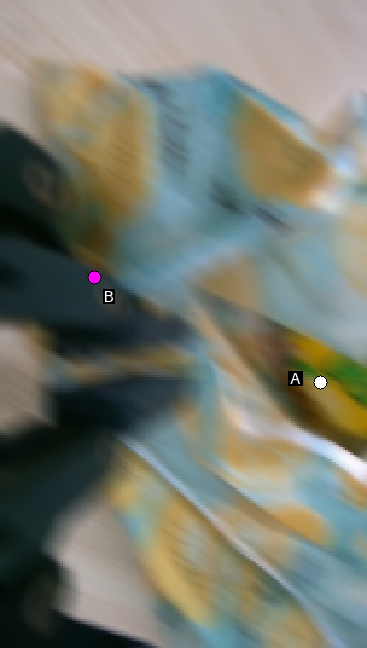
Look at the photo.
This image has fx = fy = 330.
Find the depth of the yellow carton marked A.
about 0.171m
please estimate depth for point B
about 0.066m
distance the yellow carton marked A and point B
about 0.143m
